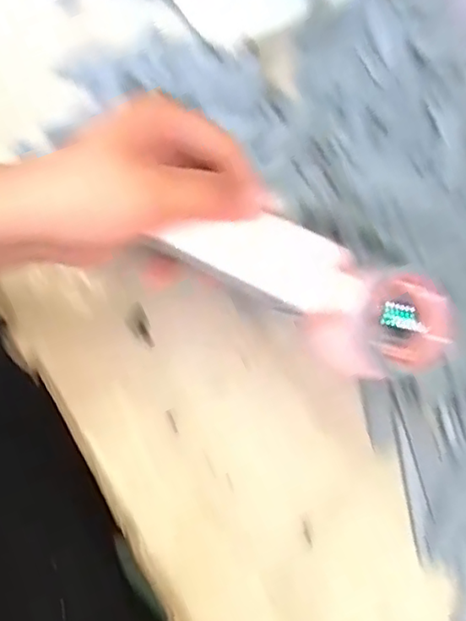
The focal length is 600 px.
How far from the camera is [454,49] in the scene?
506 mm

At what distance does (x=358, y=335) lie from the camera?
1.037 ft

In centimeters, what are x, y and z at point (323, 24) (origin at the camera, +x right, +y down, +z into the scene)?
(7.2, -22.7, 48.8)

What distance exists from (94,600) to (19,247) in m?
0.41

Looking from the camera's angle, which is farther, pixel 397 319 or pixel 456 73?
pixel 456 73

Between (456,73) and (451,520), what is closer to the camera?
(451,520)

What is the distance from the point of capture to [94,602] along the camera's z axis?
22.45 inches

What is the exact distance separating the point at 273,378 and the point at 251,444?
4.4 centimetres

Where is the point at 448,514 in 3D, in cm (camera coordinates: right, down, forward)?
(12.9, 12.3, 36.8)

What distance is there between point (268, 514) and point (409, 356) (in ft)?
0.44

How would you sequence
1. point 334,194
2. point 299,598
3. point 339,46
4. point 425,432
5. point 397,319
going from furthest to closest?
point 339,46, point 334,194, point 425,432, point 299,598, point 397,319

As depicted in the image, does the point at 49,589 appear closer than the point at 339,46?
No

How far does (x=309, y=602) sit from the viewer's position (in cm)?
34.8

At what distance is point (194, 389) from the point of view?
1.278 ft

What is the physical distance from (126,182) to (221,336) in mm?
146

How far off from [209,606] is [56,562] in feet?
0.92

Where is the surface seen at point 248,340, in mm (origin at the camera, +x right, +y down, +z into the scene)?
(10, 19, 393)

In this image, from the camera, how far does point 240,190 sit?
0.31 metres

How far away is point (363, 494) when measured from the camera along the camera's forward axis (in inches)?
14.68

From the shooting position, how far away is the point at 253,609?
0.35 metres

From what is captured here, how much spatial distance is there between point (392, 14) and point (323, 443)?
0.36 meters

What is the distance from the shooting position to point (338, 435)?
1.254 feet

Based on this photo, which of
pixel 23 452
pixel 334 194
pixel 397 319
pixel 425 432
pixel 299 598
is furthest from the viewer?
pixel 23 452
